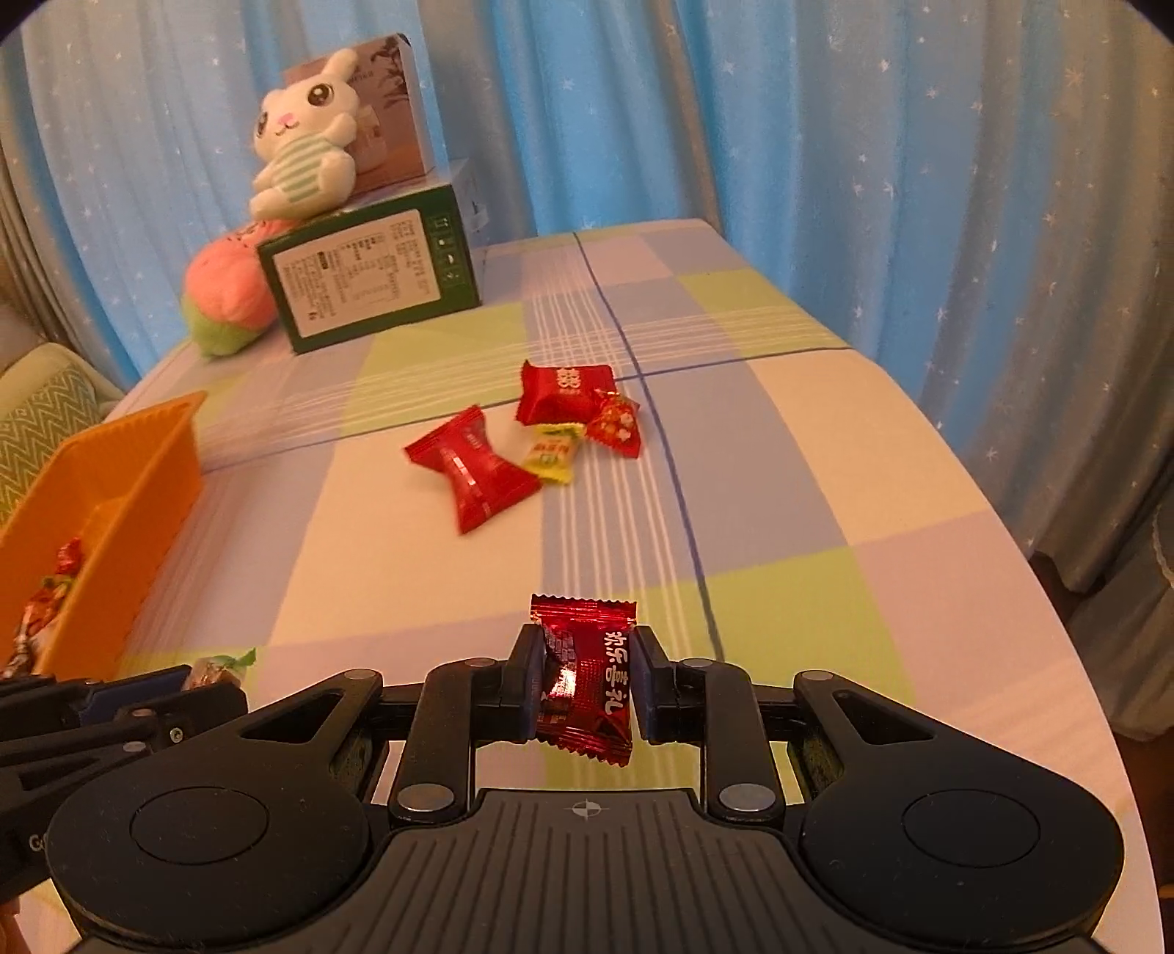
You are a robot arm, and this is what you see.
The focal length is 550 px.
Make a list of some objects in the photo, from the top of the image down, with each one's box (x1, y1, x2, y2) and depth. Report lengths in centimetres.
- brown box: [283, 34, 434, 195], 48.9 cm
- white rabbit plush toy: [249, 48, 360, 221], 38.7 cm
- green box: [258, 160, 487, 353], 45.5 cm
- pink and green plush: [181, 221, 294, 357], 47.3 cm
- yellow candy packet: [521, 423, 585, 484], 30.7 cm

